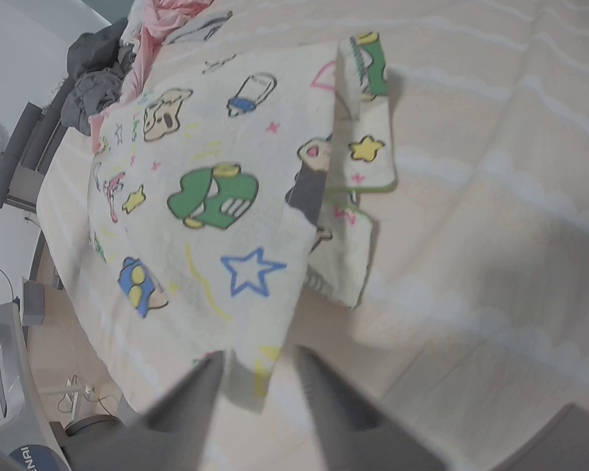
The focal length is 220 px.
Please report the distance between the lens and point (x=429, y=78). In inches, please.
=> 5.2in
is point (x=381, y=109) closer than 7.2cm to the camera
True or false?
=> False
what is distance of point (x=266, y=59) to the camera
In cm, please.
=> 14.1cm
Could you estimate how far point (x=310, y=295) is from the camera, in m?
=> 0.127m
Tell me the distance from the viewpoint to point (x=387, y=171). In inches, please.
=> 5.0in
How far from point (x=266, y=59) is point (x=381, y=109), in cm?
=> 9.2cm
